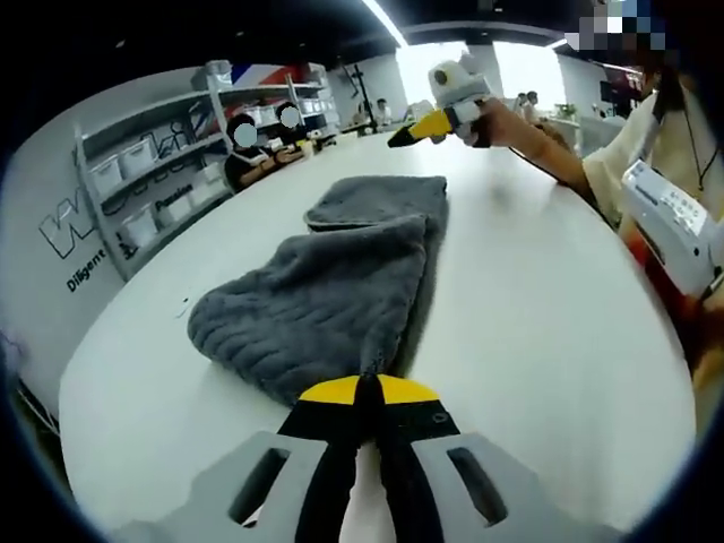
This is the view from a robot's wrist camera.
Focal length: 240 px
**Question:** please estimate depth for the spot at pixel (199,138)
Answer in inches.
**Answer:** 82.5 inches

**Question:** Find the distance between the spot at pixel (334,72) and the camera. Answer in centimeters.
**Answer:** 435.5 centimeters

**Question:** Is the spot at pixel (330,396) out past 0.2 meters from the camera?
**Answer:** no

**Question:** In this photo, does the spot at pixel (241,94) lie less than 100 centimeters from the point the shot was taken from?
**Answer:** no

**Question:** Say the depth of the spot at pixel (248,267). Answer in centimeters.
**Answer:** 31.7 centimeters

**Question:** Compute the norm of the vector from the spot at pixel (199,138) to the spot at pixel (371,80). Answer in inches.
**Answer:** 181.4 inches

